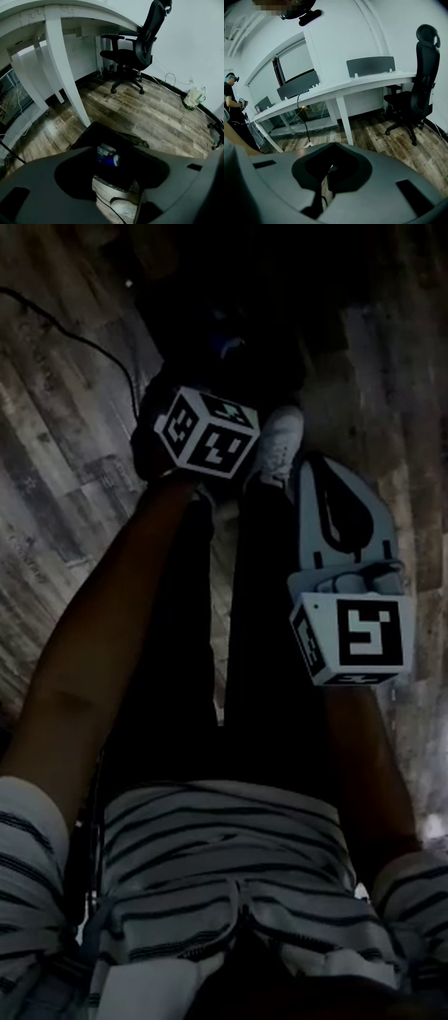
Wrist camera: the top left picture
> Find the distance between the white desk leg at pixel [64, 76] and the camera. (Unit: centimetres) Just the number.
24.1
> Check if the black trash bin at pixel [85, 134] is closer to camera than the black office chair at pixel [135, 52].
yes
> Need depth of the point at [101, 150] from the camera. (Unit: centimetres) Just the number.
47.1
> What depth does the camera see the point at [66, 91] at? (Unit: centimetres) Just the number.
30.2
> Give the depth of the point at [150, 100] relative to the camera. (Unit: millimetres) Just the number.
863
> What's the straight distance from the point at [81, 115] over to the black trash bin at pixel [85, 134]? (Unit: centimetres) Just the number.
20.1
